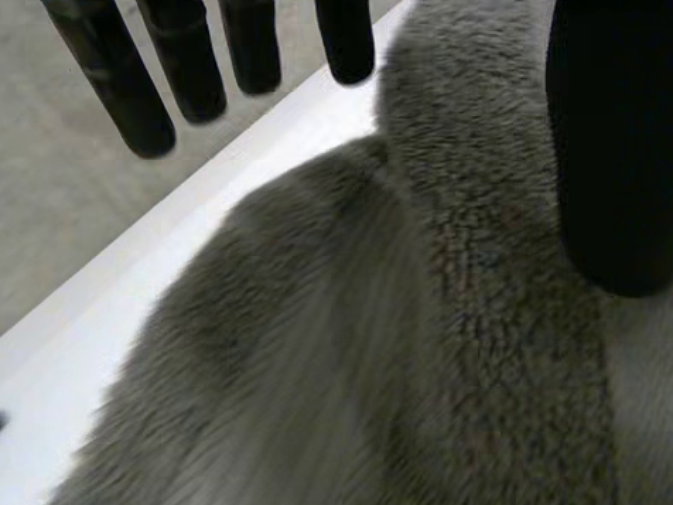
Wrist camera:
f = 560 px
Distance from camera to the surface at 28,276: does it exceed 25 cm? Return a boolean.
true
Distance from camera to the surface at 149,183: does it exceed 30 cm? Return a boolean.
true
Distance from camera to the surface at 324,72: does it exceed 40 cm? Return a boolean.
true
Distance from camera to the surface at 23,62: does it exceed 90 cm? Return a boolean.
false
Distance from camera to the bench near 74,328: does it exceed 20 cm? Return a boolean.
true
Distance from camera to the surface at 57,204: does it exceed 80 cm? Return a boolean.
false
